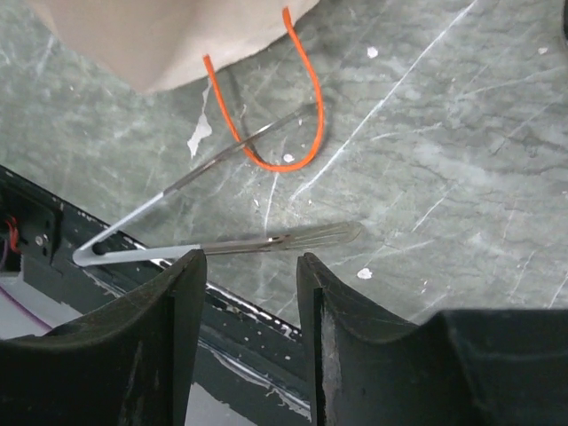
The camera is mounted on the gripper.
Query: From this vantage point, how far off is the spot at <22, 204>? Give it in cm.
Result: 41.4
Query: From this vantage point, how far off is the spot at <264, 324>? Give it in cm.
Result: 34.3
Query: From this vantage point, how far off is the spot at <361, 258>? Give it in cm.
Result: 29.8
Query: From this vantage point, how far off is the spot at <465, 359>? Give it in cm.
Result: 3.4
Query: From this vantage point, how far off is the spot at <280, 90>? Give it in cm.
Result: 29.1
Query: From this vantage point, how far off is the spot at <34, 272>? Give it in cm.
Result: 44.2
